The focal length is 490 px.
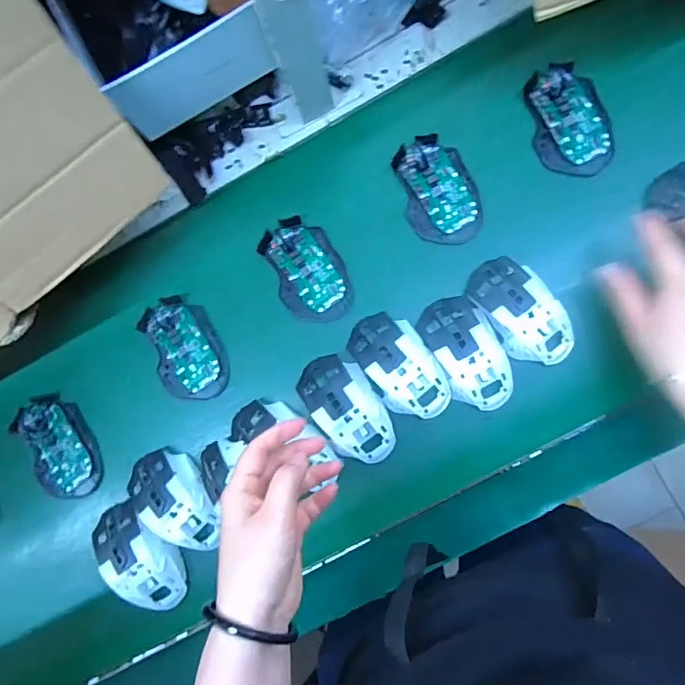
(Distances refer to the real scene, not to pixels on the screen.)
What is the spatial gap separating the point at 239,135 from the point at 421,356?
31.5cm

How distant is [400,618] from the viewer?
0.348 metres

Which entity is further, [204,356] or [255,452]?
[204,356]

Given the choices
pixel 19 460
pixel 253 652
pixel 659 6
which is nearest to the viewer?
pixel 253 652

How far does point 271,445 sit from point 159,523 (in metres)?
0.198

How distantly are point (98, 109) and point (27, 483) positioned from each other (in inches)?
15.67

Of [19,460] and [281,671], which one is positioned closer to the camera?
[281,671]

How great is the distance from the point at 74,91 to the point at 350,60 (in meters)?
0.289

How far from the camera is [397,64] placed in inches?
20.89

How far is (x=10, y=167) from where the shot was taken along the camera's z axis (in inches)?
14.62

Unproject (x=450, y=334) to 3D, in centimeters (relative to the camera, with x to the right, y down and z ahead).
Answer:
(10.3, -0.8, 46.9)

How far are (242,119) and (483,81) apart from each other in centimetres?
27.5

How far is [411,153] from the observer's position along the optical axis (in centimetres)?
50.4

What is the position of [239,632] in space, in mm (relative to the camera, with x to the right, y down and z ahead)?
(-61, 171, 291)

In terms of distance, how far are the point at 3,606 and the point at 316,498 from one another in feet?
1.329

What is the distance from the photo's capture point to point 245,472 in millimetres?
353

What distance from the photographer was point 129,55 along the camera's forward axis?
1.371 feet

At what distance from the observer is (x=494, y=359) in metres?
0.472

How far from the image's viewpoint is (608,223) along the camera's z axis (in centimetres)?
52.8

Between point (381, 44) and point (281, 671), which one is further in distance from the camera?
point (381, 44)

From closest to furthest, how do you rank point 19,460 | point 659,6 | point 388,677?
1. point 388,677
2. point 659,6
3. point 19,460

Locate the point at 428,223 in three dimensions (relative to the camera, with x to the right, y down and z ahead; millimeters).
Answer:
(89, -123, 509)

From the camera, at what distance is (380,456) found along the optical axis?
0.491 metres
